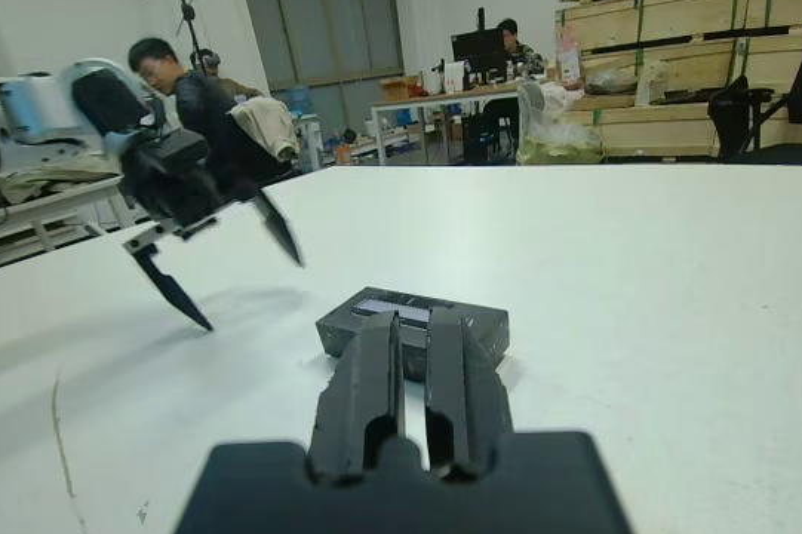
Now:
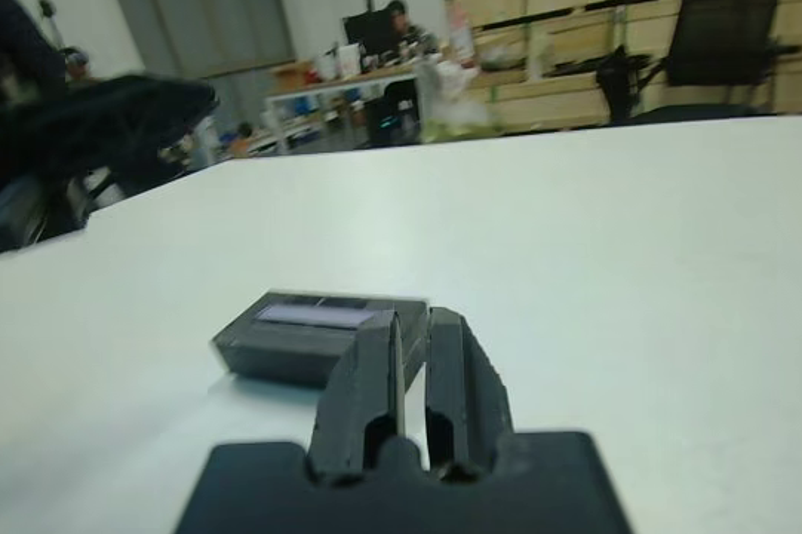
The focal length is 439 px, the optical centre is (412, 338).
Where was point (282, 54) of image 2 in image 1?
[391, 66]
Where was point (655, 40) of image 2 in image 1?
[779, 75]
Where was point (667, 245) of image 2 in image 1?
[763, 286]
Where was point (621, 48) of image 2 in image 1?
[740, 80]
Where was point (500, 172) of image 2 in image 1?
[595, 198]
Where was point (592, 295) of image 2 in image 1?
[676, 326]
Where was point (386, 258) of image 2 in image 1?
[475, 269]
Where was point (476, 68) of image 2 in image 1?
[581, 91]
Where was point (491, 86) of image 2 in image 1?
[595, 110]
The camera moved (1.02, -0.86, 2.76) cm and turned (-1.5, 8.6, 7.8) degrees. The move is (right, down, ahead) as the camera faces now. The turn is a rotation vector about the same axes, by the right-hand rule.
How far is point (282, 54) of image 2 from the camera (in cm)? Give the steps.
Same point in image 1: (391, 66)
Lens distortion: small
Without the rotation = (391, 66) rotated by (1.5, -8.6, -7.8) degrees = (284, 53)
Parallax in x = 284 - 282 = 2 px, too small to triangulate
Depth ≈ 450.5 cm
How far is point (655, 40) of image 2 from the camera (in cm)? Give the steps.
Same point in image 1: (779, 75)
Lens distortion: too large to triangulate
Depth ≈ 207.4 cm
